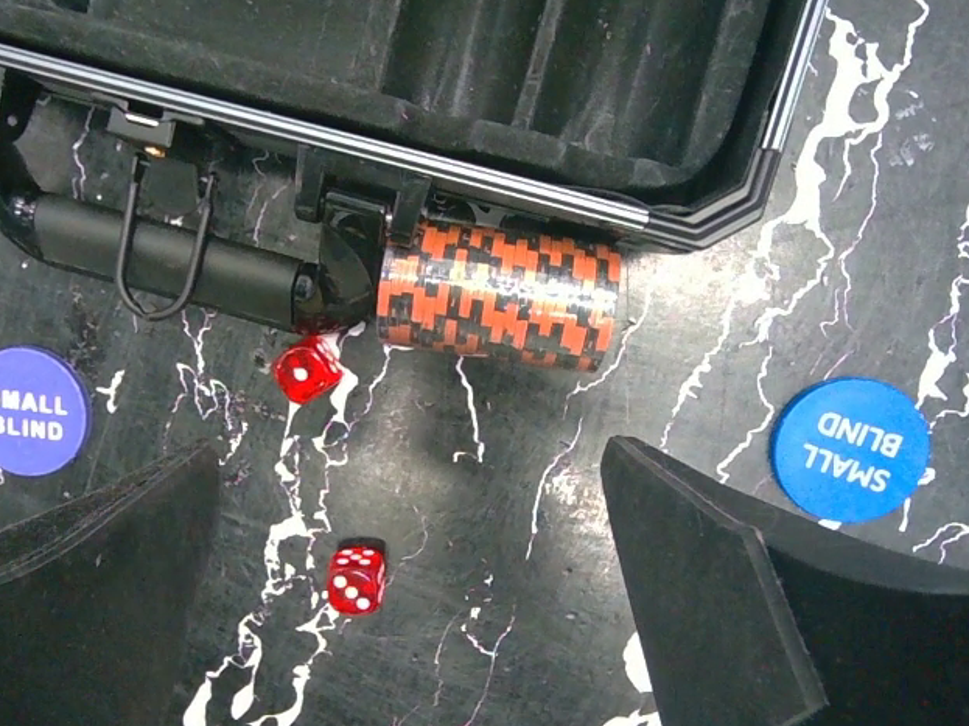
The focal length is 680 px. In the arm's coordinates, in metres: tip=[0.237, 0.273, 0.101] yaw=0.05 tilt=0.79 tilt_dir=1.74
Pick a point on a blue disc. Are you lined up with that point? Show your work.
Blue disc: at (853, 426)
Where the gripper would land if lowered straight down: (423, 392)
Error right in the picture ≈ 0.142 m
Error up in the picture ≈ -0.009 m
Picture right, in the arm's axes = (cos(yaw), sin(yaw)) = (cos(0.05), sin(0.05)) = (0.999, 0.050)
Picture up, in the arm's axes = (-sin(yaw), cos(yaw)) = (-0.050, 0.999)
Move = error right × picture right + error up × picture up = 0.142 × (0.999, 0.050) + (-0.009) × (-0.050, 0.999) = (0.142, -0.002) m
Goal = tip + move = (0.237, 0.273) + (0.142, -0.002) = (0.379, 0.271) m
Length of the move = √(0.142² + (-0.002)²) = 0.142 m
Lined up (within 0.02 m)? 0.142 ≥ 0.02, so no
